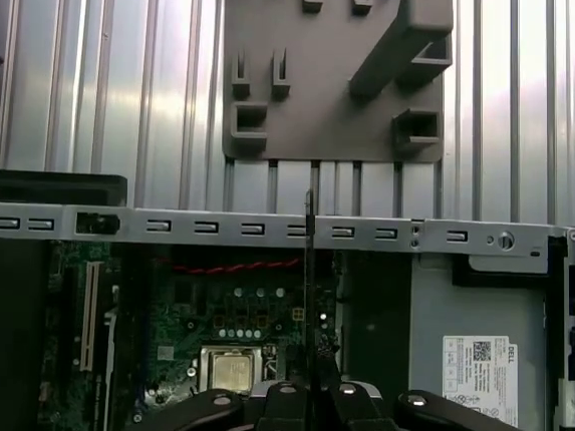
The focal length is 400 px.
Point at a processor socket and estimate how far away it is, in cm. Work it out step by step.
Position in the image: (229, 367)
Opposite edges: (200, 369), (262, 369)
Size in pixels = 262 − 200 = 62 px
Real size ≈ 5.2 cm
Distance from the camera = focal length × real size ÷ size in pixels = 400 × 5.2 ÷ 62 = 33.5 cm
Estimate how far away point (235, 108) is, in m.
0.325
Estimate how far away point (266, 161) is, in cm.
36.5
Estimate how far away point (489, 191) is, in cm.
38.4
